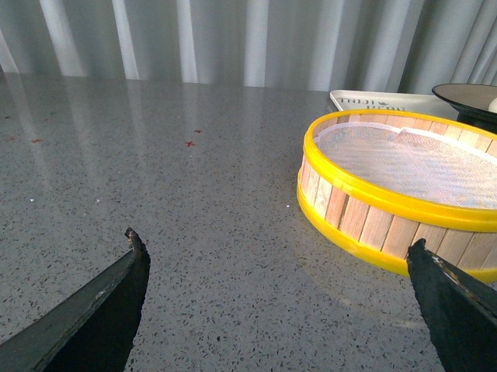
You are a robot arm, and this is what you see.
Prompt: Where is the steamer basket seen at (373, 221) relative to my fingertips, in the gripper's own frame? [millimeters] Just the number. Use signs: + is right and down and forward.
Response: (87, 69, 116)

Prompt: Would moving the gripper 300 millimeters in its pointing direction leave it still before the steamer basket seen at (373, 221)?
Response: No

